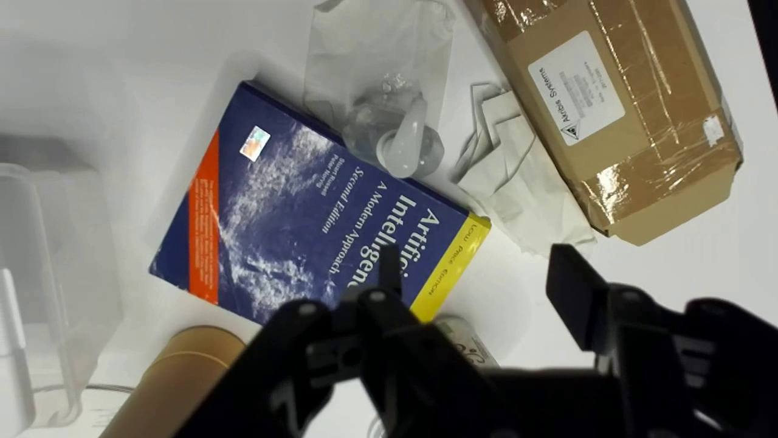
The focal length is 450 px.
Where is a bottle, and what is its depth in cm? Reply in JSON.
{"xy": [390, 139], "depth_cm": 26.0}
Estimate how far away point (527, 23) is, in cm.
34.5
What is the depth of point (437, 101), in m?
0.405
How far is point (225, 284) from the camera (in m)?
0.386
